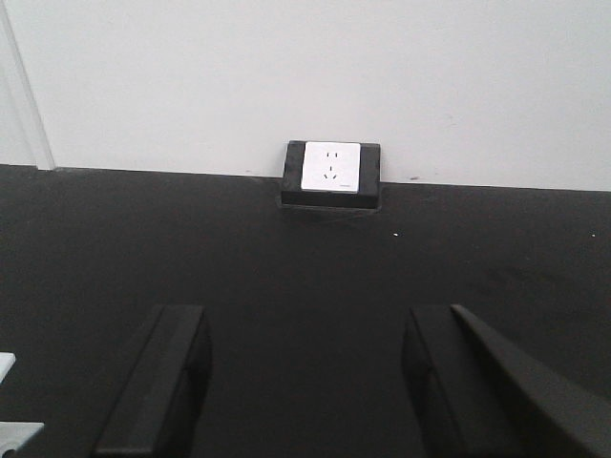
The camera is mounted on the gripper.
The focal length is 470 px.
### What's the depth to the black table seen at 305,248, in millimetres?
Approx. 618 mm.

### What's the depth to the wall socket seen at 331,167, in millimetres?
Approx. 707 mm.

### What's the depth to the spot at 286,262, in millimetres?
Approx. 592 mm.

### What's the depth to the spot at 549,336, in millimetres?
Approx. 478 mm.

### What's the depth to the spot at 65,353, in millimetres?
Approx. 475 mm.

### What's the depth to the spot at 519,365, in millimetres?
Approx. 83 mm.

